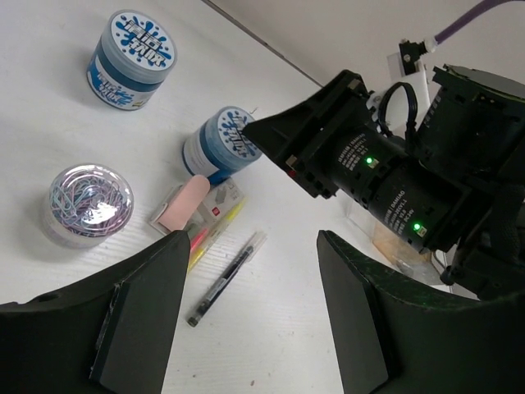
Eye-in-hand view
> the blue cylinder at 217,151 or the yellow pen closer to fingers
blue cylinder
